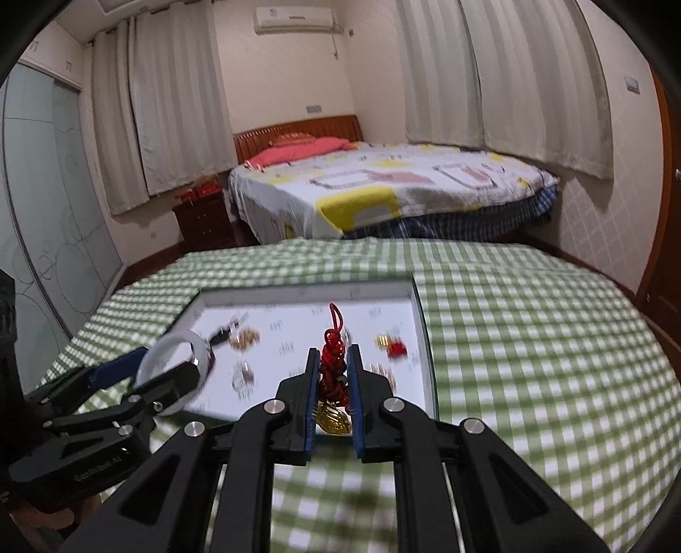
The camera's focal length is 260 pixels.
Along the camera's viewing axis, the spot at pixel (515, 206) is eighty-seven centimetres out.
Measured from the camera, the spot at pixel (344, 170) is ninety-three centimetres away.
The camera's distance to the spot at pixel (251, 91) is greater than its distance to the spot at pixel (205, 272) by one hundred forty-two centimetres.
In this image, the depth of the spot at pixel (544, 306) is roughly twenty-eight centimetres.
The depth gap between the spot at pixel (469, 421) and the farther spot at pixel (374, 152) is one hundred fifty-five centimetres.
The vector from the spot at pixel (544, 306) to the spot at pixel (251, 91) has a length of two hundred eighty-four centimetres.
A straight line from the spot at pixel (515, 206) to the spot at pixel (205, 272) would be one hundred sixteen centimetres long.
